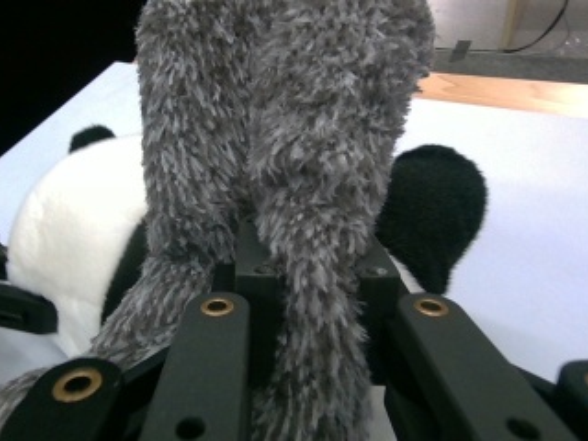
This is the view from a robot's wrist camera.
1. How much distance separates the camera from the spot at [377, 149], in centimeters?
8.7 centimeters
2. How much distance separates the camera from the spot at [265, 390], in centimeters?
7.7 centimeters
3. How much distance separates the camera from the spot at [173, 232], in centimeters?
9.6 centimeters
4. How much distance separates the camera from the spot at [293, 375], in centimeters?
7.5 centimeters
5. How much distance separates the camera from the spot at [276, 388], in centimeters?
7.6 centimeters
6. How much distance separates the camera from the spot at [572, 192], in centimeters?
27.1 centimeters
